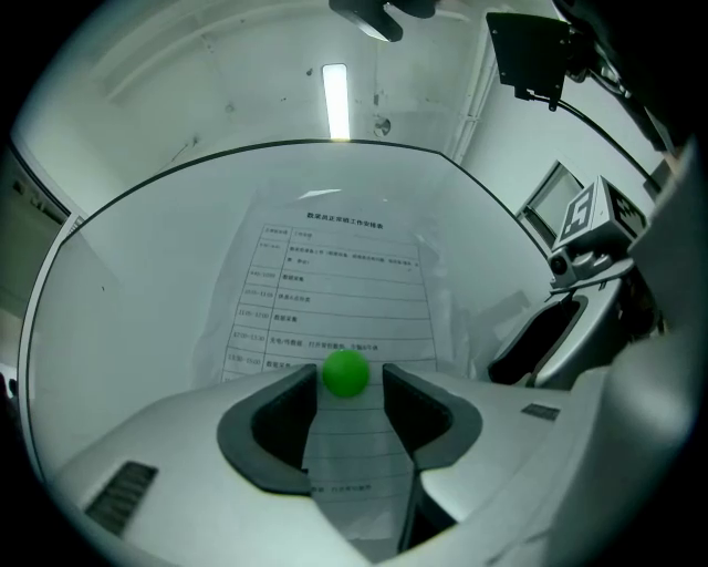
In this picture, how far from the camera is the paper at column 333, row 289? I need it in cm. Number only.

12.9

Estimate the real-world distance between the paper at column 333, row 289 and the magnet at column 345, row 373. I need it in cm. Number only.

6.2

Is the surface at column 273, row 301 nearer to the camera than the magnet at column 345, row 373, or the other way round?

magnet at column 345, row 373

i need the depth for the surface at column 292, row 320
I need it in cm. Number only.

11.3

Which is farther away in this picture, the surface at column 440, row 219 or the surface at column 496, row 223?

surface at column 496, row 223

